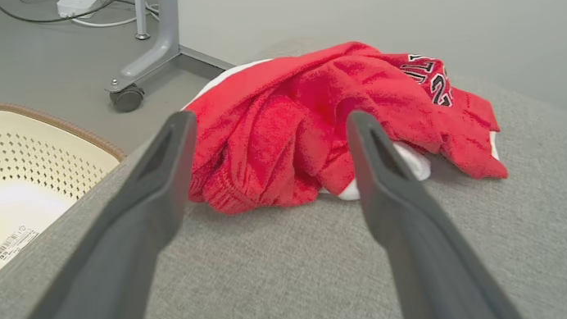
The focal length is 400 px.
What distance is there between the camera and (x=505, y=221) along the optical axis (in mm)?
256

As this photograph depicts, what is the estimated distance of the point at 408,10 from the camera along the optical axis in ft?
2.127

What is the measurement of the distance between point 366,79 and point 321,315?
133mm

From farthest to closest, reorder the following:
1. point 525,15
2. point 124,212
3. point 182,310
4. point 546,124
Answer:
point 525,15 → point 546,124 → point 182,310 → point 124,212

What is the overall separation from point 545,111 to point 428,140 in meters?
0.190

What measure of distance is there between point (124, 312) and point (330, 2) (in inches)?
28.32

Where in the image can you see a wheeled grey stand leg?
[148, 59]

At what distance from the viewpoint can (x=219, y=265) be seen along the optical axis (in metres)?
0.221

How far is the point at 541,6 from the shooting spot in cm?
55.6

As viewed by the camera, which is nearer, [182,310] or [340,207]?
[182,310]

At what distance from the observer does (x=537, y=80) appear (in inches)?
24.49

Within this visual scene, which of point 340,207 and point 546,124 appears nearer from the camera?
point 340,207

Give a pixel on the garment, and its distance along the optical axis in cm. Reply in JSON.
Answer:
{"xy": [288, 138], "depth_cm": 22.0}

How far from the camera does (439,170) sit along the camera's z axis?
0.924 feet

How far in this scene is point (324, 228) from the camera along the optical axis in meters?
0.240

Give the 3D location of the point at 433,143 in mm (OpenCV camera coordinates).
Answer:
(94, -10, 252)

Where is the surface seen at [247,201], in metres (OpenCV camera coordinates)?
(-0.018, 0.021, 0.224)

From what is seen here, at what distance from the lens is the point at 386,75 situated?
25.0 cm

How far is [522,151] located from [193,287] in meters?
0.259
